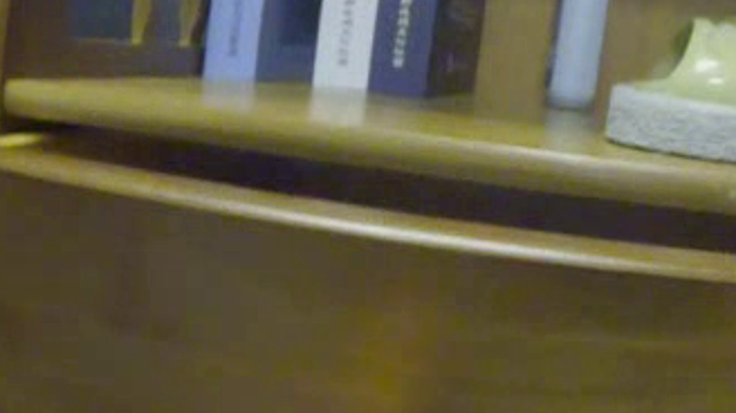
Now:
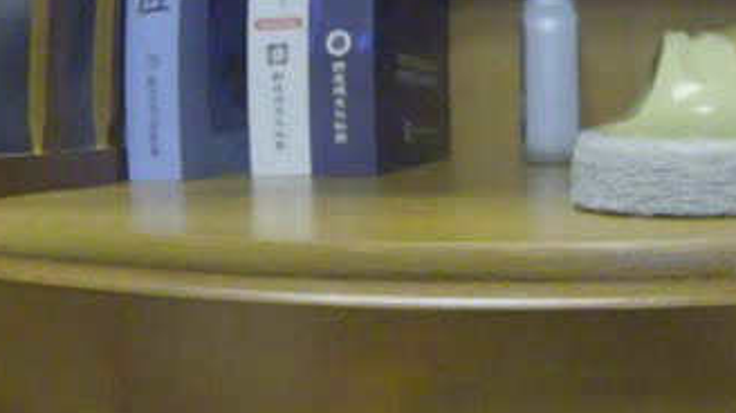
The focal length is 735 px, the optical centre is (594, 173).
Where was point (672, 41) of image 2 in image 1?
[699, 25]
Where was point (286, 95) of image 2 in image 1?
[354, 19]
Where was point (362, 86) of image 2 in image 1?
[423, 21]
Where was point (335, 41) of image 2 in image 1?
out of view
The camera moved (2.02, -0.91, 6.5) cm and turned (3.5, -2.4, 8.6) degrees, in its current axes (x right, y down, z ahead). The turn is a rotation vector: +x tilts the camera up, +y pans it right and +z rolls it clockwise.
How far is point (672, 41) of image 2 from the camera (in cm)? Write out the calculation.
Same point in image 1: (699, 25)
Lens distortion: too large to triangulate
Depth by eye ~ 22.8 cm
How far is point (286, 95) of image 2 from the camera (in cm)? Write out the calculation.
Same point in image 1: (354, 19)
Lens distortion: too large to triangulate
Depth by eye ~ 33.4 cm
